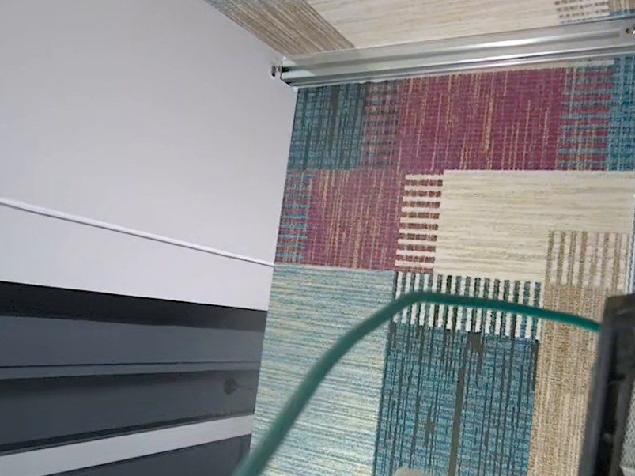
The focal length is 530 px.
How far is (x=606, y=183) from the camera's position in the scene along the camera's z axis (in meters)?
0.630

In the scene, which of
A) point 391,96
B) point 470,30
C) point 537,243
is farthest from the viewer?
point 391,96

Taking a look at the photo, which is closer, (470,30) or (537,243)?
(537,243)

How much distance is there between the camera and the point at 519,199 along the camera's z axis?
2.257 feet

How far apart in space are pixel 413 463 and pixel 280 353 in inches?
10.51

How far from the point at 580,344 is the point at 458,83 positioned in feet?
1.273

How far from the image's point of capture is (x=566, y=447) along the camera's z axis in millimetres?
594

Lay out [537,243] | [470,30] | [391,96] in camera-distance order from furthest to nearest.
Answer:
1. [391,96]
2. [470,30]
3. [537,243]

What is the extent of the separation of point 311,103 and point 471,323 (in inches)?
17.02

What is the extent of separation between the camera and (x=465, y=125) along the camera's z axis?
0.752 m

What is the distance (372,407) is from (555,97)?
47.5 centimetres

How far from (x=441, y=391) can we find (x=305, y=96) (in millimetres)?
500

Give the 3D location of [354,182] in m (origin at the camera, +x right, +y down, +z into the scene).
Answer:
(0.063, -0.078, 0.838)

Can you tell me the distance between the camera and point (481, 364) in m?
0.674

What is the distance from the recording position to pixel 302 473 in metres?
0.793

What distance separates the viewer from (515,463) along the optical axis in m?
0.624

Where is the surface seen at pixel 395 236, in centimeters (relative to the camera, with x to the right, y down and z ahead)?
(11.9, 0.0, 78.0)

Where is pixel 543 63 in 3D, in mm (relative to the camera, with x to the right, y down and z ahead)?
(309, -221, 702)

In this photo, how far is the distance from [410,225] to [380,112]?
0.583ft

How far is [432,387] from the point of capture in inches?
27.73

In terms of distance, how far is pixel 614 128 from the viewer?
25.06 inches

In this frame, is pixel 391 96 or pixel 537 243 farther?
pixel 391 96
